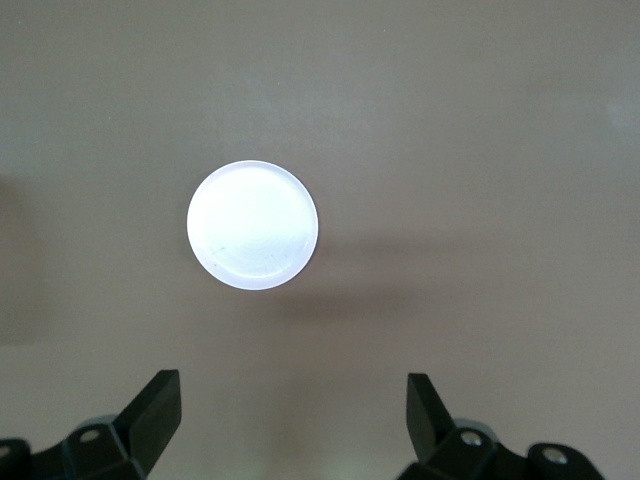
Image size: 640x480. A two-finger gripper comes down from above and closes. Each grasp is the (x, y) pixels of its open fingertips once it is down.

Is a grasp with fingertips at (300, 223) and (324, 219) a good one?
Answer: Yes

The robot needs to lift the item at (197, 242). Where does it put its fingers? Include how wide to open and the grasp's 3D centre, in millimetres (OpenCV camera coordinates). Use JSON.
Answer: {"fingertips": [[294, 224], [330, 224]], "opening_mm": 51, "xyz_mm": [-14, -24, 562]}

